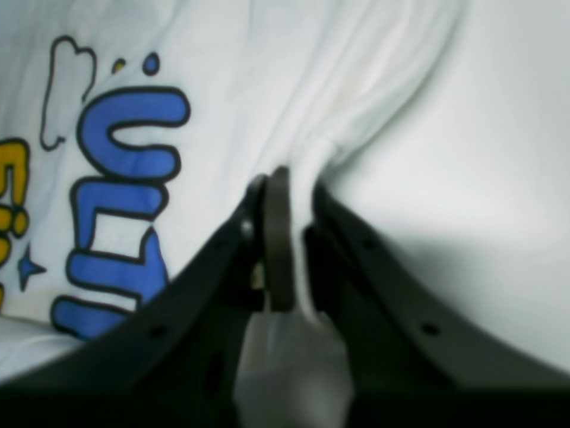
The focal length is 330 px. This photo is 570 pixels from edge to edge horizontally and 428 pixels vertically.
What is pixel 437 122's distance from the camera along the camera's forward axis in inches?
4.66

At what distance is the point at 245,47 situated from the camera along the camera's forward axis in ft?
0.478

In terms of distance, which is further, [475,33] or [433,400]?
[475,33]

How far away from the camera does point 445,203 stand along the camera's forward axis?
11.4 cm

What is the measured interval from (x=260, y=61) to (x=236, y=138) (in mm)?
35

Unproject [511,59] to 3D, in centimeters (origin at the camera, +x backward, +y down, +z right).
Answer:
(-12.1, -5.9, 8.7)

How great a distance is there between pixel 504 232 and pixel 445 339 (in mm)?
72

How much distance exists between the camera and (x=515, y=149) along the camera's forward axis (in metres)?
0.118

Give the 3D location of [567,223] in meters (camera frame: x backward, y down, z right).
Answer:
(-0.110, 0.003, 0.100)

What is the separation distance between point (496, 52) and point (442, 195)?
62mm

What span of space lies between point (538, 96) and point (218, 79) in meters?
0.130

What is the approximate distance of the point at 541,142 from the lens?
0.116m

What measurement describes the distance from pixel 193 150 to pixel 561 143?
0.146 m

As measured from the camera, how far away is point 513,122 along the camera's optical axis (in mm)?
119

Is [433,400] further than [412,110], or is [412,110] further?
[412,110]

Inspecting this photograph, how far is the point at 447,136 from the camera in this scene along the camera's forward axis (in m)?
0.117

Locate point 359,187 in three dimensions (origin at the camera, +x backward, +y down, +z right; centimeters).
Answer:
(-12.6, -1.0, 2.9)

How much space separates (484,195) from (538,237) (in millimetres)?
25

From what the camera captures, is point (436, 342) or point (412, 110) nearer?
point (436, 342)

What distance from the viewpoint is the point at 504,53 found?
0.121 meters

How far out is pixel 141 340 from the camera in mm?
58
